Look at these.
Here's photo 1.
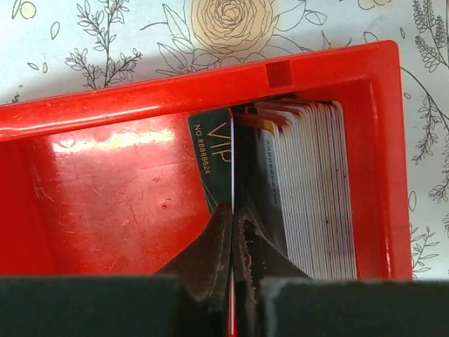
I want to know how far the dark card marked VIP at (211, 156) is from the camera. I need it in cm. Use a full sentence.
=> In camera coordinates, the dark card marked VIP at (211, 156) has a depth of 18.7 centimeters.
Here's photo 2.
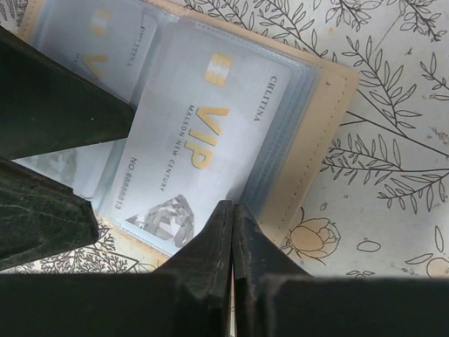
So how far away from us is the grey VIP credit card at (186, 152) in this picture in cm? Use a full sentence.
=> The grey VIP credit card at (186, 152) is at a depth of 15.6 centimeters.
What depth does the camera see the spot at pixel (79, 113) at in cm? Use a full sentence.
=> The camera's distance to the spot at pixel (79, 113) comes out to 16.0 centimeters.
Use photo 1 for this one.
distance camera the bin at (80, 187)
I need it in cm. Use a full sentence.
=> The camera is separated from the bin at (80, 187) by 19.1 centimeters.
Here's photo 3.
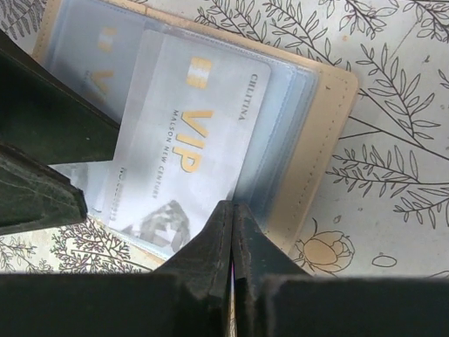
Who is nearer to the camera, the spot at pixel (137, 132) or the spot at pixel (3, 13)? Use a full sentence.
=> Checking the spot at pixel (137, 132) against the spot at pixel (3, 13), the one with less depth is the spot at pixel (137, 132).
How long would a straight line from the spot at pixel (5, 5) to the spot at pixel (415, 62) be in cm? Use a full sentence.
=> Taking depth into account, the spot at pixel (5, 5) and the spot at pixel (415, 62) are 21.4 centimeters apart.
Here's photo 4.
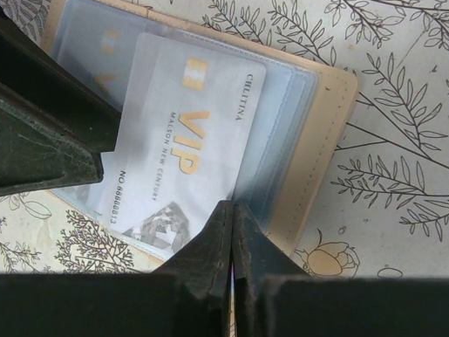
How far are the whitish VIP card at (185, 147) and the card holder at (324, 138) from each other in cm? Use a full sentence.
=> The estimated distance from the card holder at (324, 138) to the whitish VIP card at (185, 147) is 5.6 centimeters.
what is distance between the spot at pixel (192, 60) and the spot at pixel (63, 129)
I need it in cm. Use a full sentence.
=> The spot at pixel (63, 129) lies at a distance from the spot at pixel (192, 60) of about 5.7 centimeters.
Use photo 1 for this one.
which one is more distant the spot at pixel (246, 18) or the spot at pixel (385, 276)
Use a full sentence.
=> Out of the spot at pixel (246, 18) and the spot at pixel (385, 276), the one further from the camera is the spot at pixel (246, 18).
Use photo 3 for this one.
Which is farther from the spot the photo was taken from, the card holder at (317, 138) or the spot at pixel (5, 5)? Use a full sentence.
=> Between the card holder at (317, 138) and the spot at pixel (5, 5), the more distant from the lens is the spot at pixel (5, 5).
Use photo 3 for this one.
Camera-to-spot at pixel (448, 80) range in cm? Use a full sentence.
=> Along the camera's viewing axis, the spot at pixel (448, 80) is 12.7 centimeters out.
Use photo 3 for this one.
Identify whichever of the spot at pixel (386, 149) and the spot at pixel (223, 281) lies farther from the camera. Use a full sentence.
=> As for the spot at pixel (386, 149) and the spot at pixel (223, 281), the farther away is the spot at pixel (386, 149).
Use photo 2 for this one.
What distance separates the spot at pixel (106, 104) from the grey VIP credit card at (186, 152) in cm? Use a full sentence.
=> distance from the spot at pixel (106, 104) to the grey VIP credit card at (186, 152) is roughly 4.0 centimeters
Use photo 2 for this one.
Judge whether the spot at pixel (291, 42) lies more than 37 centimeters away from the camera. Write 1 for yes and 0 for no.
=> 0
